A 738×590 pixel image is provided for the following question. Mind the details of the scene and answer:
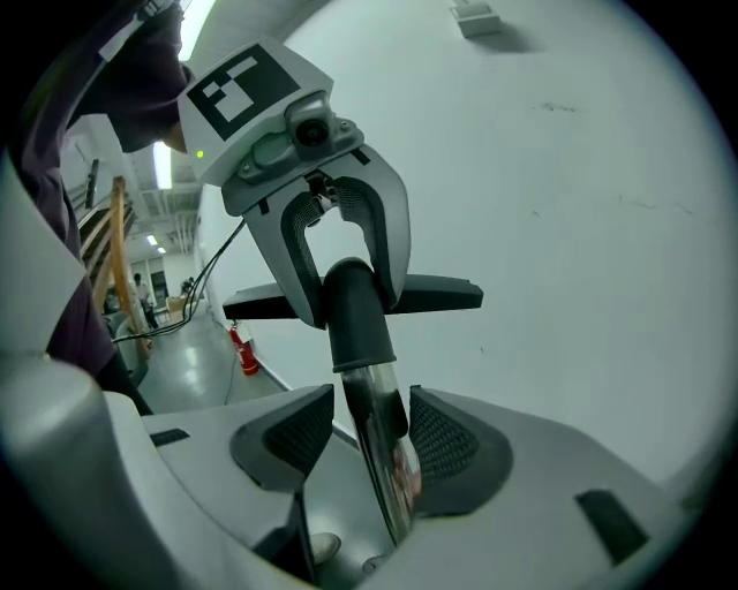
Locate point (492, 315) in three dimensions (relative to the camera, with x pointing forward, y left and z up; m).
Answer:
(0.260, -0.211, -0.034)

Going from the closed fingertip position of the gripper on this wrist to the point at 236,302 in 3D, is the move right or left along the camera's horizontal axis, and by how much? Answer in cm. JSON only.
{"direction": "left", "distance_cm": 10.3}

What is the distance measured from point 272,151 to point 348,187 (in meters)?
0.054

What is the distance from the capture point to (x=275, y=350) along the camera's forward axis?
2.563 ft

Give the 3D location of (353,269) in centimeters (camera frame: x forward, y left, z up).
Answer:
(11.8, 1.1, 1.8)

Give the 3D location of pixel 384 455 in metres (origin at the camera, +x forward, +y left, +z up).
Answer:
(0.087, -0.010, -0.101)

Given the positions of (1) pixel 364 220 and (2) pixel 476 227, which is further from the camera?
(2) pixel 476 227

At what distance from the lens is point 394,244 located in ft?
0.363

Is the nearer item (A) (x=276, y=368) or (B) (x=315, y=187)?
(B) (x=315, y=187)

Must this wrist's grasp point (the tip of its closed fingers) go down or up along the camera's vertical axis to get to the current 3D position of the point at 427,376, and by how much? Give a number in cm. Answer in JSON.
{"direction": "down", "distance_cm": 13.1}

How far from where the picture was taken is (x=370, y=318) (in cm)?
10.4

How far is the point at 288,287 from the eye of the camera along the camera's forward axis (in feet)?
0.345

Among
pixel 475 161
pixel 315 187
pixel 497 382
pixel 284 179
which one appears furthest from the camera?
pixel 497 382

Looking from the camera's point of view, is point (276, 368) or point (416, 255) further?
point (276, 368)

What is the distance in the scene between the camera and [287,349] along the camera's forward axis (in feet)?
2.259

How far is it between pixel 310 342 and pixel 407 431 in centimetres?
52.8

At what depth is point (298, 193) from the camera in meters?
0.097

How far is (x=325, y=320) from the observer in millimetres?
118

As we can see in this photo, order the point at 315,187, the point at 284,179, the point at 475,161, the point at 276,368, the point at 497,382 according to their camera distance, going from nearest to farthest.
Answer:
the point at 284,179 → the point at 315,187 → the point at 475,161 → the point at 497,382 → the point at 276,368

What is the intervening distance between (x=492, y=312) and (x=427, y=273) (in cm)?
13.6

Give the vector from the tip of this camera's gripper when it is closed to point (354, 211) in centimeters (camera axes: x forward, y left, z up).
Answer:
(2.4, 0.5, 12.0)

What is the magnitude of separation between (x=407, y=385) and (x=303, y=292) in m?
0.399

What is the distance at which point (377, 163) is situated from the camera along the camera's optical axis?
0.326 ft

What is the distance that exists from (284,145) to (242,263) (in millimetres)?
926

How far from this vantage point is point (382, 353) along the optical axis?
0.096m

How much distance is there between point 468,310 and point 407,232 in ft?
0.784

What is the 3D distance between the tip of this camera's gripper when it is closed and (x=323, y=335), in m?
0.434
